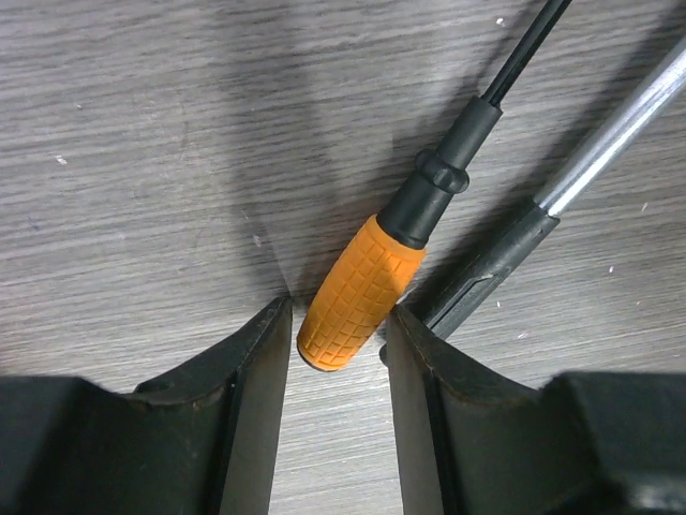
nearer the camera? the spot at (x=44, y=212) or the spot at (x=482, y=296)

the spot at (x=44, y=212)

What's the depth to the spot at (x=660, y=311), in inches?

6.8 in

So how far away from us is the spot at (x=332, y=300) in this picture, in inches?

5.0 in

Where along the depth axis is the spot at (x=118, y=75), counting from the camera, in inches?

3.8 in

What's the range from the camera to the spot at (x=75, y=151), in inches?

4.2 in

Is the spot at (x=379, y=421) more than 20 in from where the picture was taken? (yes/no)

no

